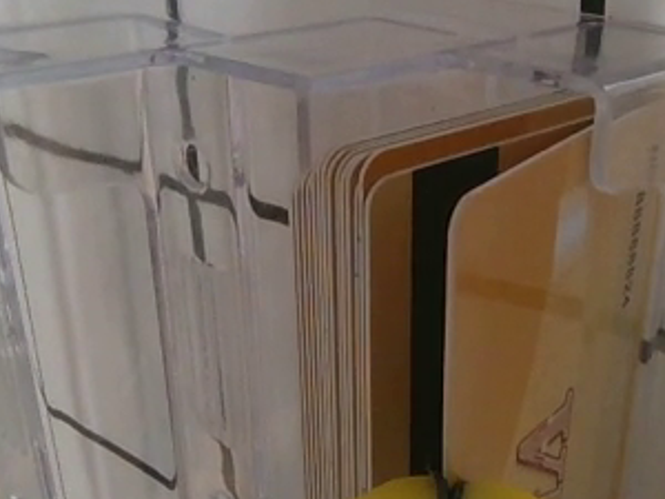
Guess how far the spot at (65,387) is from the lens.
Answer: 11.7 inches from the camera.
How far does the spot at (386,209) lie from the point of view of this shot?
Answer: About 3.6 inches.
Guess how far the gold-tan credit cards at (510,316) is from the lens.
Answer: Roughly 3.9 inches.
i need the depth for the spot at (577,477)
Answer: Somewhere near 4.7 inches.
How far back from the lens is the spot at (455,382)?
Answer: Roughly 3.8 inches from the viewpoint.
